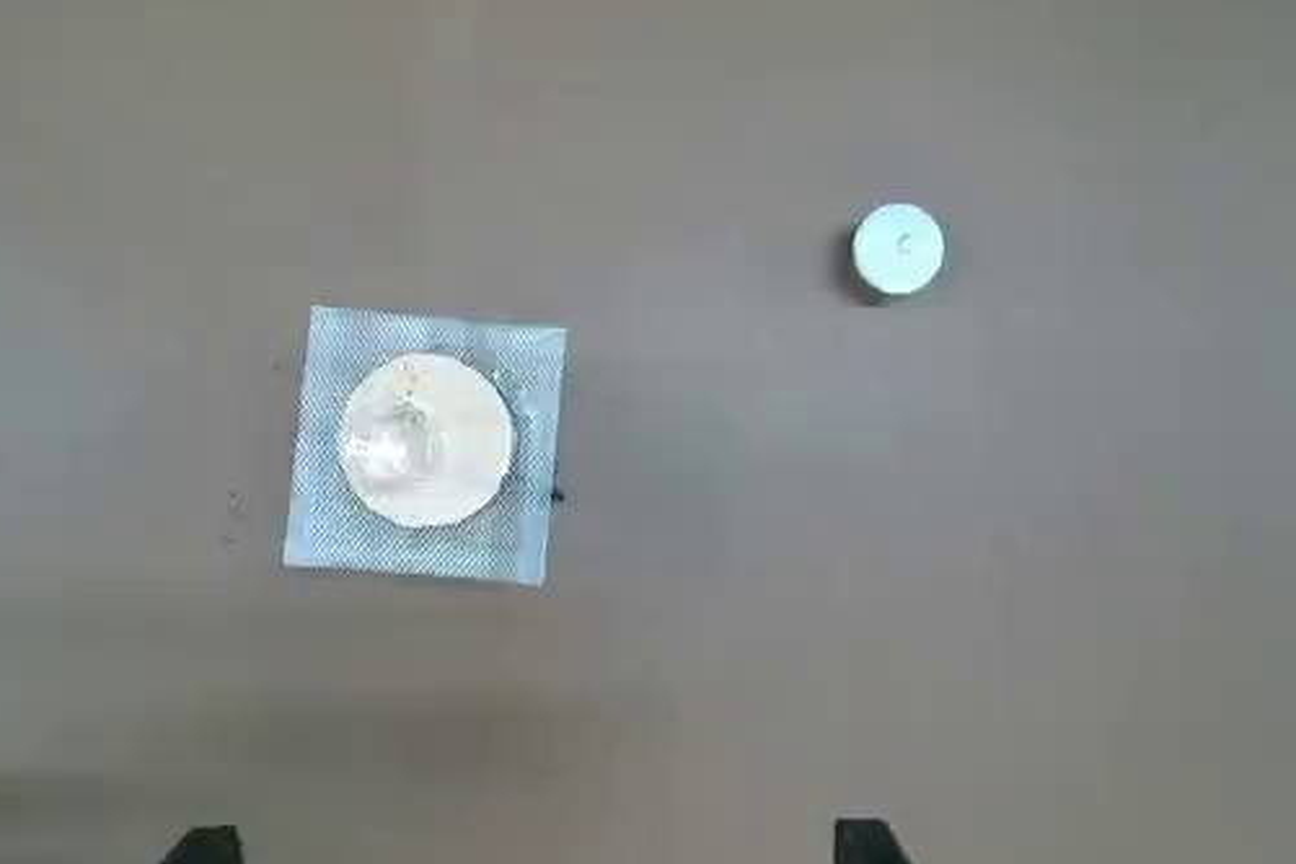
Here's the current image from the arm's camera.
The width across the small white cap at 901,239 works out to 5.2 centimetres.
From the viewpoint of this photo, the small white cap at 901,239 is 58.2 centimetres away.
